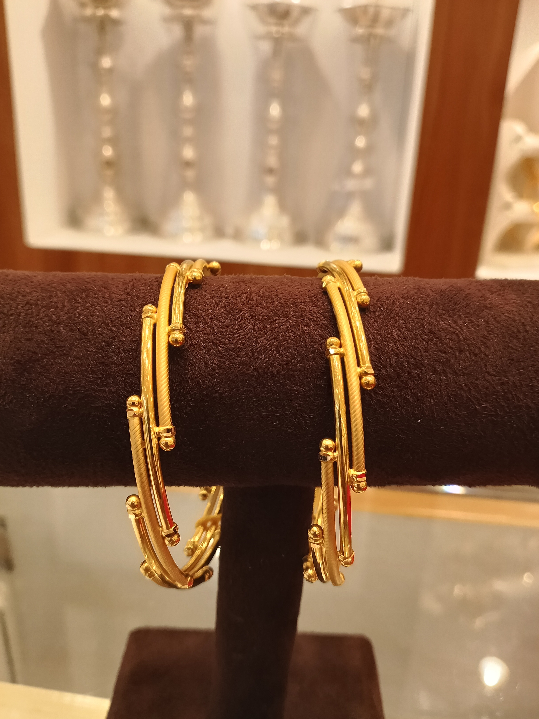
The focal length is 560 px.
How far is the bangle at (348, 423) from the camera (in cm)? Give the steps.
Endpoints: (350, 260), (334, 585)
Real size ≈ 7.0 cm
Size in pixels = √((350 - 334)² + (585 - 260)²) = 325 px
Depth = focal length × real size / size in pixels = 560 × 7.0 / 325 = 12.1 cm
